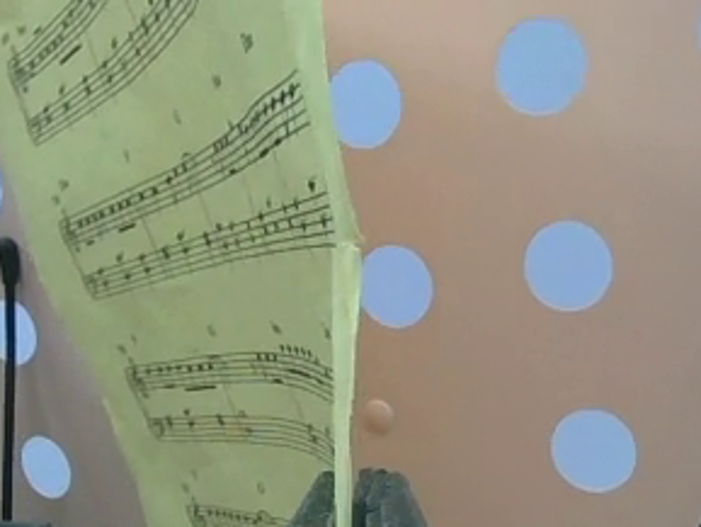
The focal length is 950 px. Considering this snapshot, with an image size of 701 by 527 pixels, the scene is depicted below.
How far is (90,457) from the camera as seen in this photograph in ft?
0.934

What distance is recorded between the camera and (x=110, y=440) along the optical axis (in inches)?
11.02

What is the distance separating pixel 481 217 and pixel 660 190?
40mm

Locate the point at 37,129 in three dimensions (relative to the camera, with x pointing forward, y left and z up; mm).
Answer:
(217, 68, 29)

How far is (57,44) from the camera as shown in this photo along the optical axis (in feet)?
0.650

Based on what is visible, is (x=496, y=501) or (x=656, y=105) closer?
(x=656, y=105)

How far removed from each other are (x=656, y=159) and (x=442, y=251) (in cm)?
5.2

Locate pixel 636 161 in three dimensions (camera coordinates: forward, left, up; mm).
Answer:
(199, -60, 21)

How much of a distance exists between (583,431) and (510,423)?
0.017 meters

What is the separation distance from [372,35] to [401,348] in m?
0.073

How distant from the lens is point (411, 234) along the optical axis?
22.5 cm

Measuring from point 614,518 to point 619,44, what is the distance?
0.105m

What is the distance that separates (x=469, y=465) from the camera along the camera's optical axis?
8.99 inches

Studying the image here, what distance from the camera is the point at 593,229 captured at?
205 millimetres

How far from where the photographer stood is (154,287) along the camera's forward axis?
0.650 ft

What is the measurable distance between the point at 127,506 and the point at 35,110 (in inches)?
4.91

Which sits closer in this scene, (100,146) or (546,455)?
(100,146)

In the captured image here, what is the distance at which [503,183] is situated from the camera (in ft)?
0.699

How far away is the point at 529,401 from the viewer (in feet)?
0.717

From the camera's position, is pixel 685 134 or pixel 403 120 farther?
pixel 403 120

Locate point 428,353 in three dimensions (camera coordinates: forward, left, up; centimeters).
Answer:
(22.8, -1.9, -2.2)
